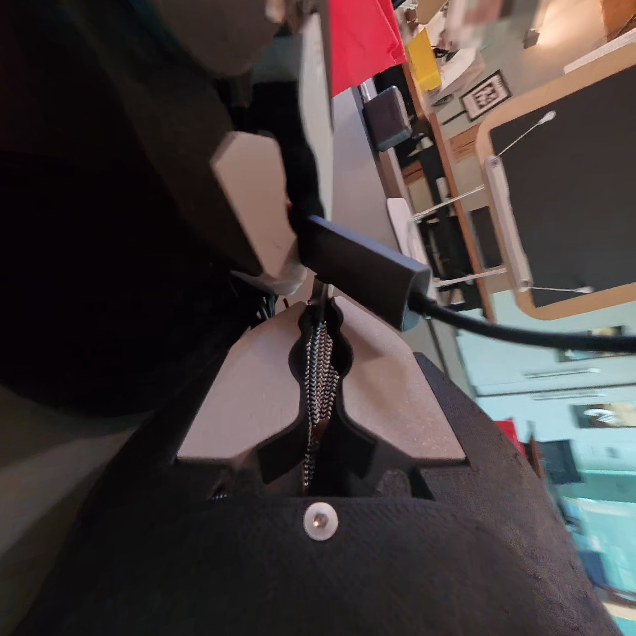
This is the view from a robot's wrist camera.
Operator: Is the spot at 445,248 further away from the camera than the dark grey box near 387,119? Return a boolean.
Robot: true
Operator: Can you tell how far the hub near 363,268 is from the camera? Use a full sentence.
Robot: The range from the camera to the hub near 363,268 is 9.7 centimeters.
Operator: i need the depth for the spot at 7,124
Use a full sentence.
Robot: The spot at 7,124 sits 6.4 centimeters from the camera.
